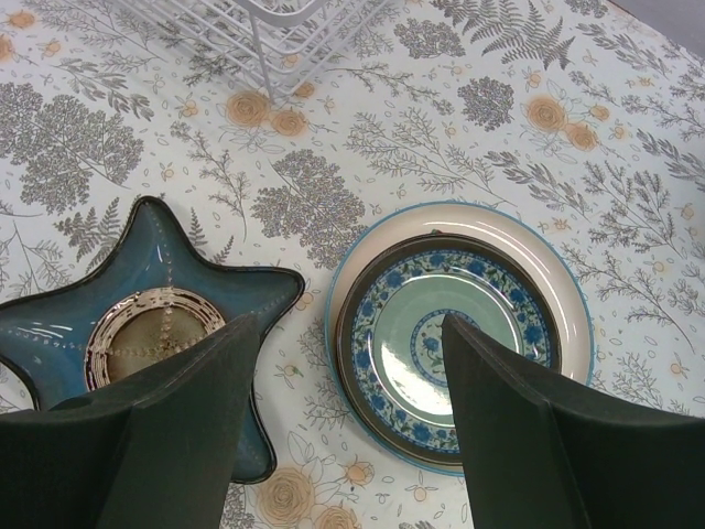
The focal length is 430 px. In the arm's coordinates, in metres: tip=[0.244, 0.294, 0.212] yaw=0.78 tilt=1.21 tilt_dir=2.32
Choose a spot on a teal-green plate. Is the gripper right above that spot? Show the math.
Teal-green plate: pixel (398, 331)
Where the gripper would land: (336, 370)
Error right in the picture ≈ 0.044 m
Error up in the picture ≈ 0.027 m
Picture right, in the arm's axes = (cos(yaw), sin(yaw)) = (cos(0.78), sin(0.78)) = (0.711, 0.703)
Picture up, in the arm's axes = (-sin(yaw), cos(yaw)) = (-0.703, 0.711)
Move = error right × picture right + error up × picture up = 0.044 × (0.711, 0.703) + 0.027 × (-0.703, 0.711) = (0.012, 0.050) m
Goal = tip + move = (0.244, 0.294) + (0.012, 0.050) = (0.256, 0.344) m
Length of the move = √(0.012² + 0.050²) = 0.051 m
Lined up (within 0.02 m)? 0.051 ≥ 0.02, so no
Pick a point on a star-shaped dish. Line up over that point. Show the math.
Star-shaped dish: pixel (65, 298)
Where the gripper would land: (336, 370)
Error right in the picture ≈ -0.191 m
Error up in the picture ≈ 0.048 m
Picture right, in the arm's axes = (cos(yaw), sin(yaw)) = (cos(0.78), sin(0.78)) = (0.711, 0.703)
Picture up, in the arm's axes = (-sin(yaw), cos(yaw)) = (-0.703, 0.711)
Move = error right × picture right + error up × picture up = -0.191 × (0.711, 0.703) + 0.048 × (-0.703, 0.711) = (-0.170, -0.100) m
Goal = tip + move = (0.244, 0.294) + (-0.170, -0.100) = (0.074, 0.194) m
Length of the move = √((-0.170)² + (-0.100)²) = 0.197 m
Lined up already (within 0.02 m)? 0.197 ≥ 0.02, so no
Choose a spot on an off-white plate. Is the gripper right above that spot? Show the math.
Off-white plate: pixel (491, 229)
Where the gripper would land: (336, 370)
Error right in the picture ≈ 0.126 m
Error up in the picture ≈ 0.115 m
Picture right, in the arm's axes = (cos(yaw), sin(yaw)) = (cos(0.78), sin(0.78)) = (0.711, 0.703)
Picture up, in the arm's axes = (-sin(yaw), cos(yaw)) = (-0.703, 0.711)
Move = error right × picture right + error up × picture up = 0.126 × (0.711, 0.703) + 0.115 × (-0.703, 0.711) = (0.009, 0.170) m
Goal = tip + move = (0.244, 0.294) + (0.009, 0.170) = (0.253, 0.464) m
Length of the move = √(0.009² + 0.170²) = 0.170 m
Lined up (within 0.02 m)? 0.170 ≥ 0.02, so no
